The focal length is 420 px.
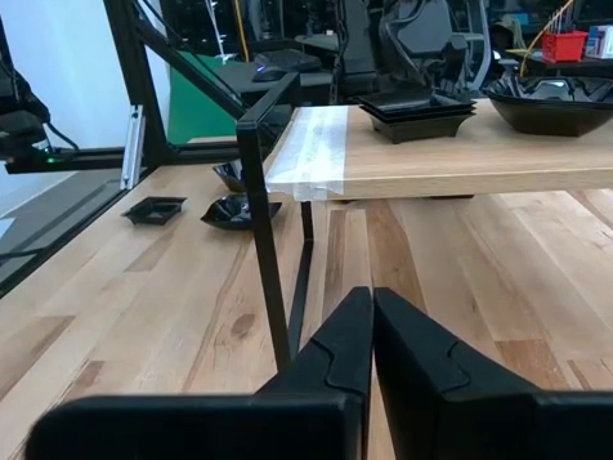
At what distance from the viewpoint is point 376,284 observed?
390 mm

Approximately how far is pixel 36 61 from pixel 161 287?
91.54 inches

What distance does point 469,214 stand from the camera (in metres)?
0.497

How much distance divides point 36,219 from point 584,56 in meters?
3.236

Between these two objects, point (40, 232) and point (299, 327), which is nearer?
point (299, 327)

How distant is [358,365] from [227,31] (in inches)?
125.99

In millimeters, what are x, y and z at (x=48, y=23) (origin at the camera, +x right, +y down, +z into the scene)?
(-1314, -1051, 2204)

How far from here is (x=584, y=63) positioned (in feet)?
8.519

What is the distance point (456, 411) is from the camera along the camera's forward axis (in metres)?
0.050

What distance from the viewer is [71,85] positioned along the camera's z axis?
2.345 m

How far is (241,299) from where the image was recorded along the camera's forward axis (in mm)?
390

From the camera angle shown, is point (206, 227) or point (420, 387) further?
point (206, 227)

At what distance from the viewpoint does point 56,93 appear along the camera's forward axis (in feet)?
7.501

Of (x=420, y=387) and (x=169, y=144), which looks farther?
(x=169, y=144)

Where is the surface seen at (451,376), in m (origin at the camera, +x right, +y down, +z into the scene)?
(0.021, 0.022, 0.060)

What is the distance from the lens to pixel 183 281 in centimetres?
42.7

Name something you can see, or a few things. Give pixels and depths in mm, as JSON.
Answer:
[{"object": "shelf", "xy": [497, 141], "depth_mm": 257}]

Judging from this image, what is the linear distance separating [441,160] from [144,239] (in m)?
0.395
